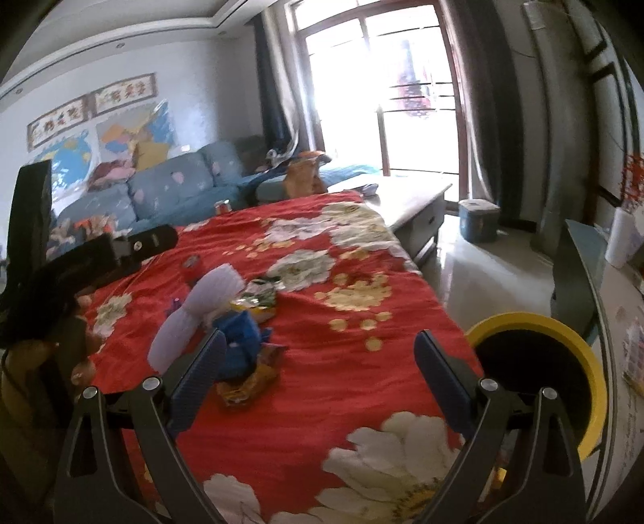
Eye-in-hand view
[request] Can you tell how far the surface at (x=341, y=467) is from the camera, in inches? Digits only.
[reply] 5.2
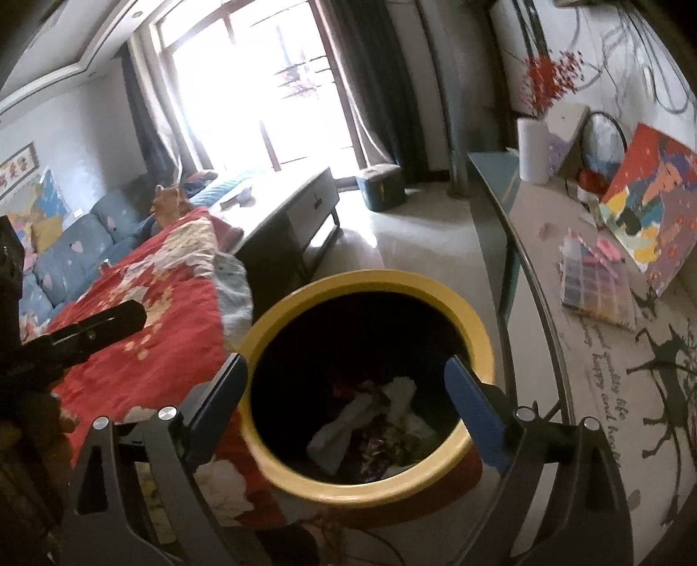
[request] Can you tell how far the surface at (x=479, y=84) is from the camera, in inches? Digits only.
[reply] 40.8
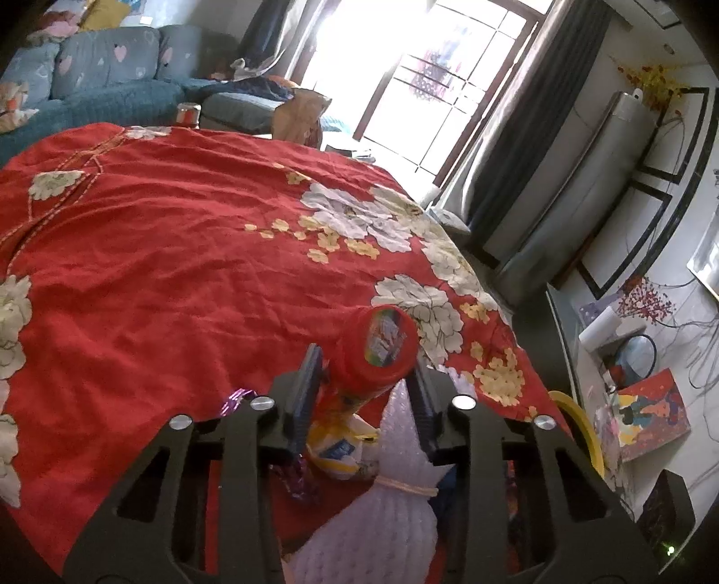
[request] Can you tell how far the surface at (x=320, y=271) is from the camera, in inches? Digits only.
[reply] 10.1
